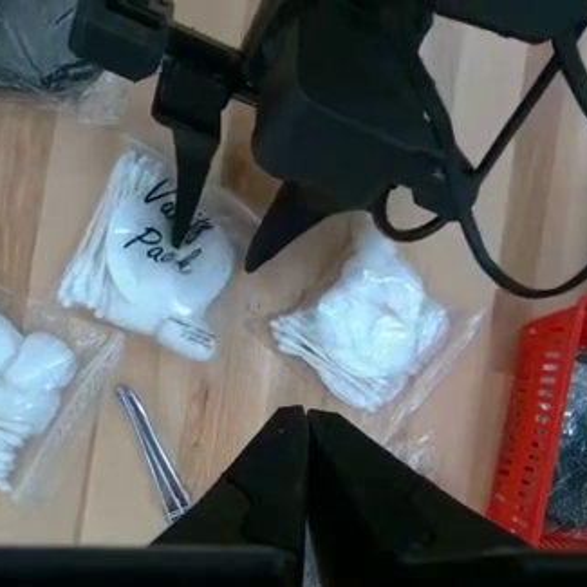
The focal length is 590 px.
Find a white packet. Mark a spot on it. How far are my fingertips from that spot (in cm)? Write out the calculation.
Where the fingertips would meet: pixel (309, 427), depth: about 10.9 cm
White packet: pixel (147, 286), depth: about 28.6 cm
Forward = object depth - fingertip depth = 28.6 - 10.9 = 17.7 cm
Right of the fingertips: about -6.2 cm
Down from the fingertips: about -3.9 cm
Total distance = sqrt(forward^2 + right^2 + down^2) = sqrt(17.7^2 + (-6.2)^2 + (-3.9)^2) = 19.2 cm
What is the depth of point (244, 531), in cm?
6.1
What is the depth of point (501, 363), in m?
0.354
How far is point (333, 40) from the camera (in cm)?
18.7
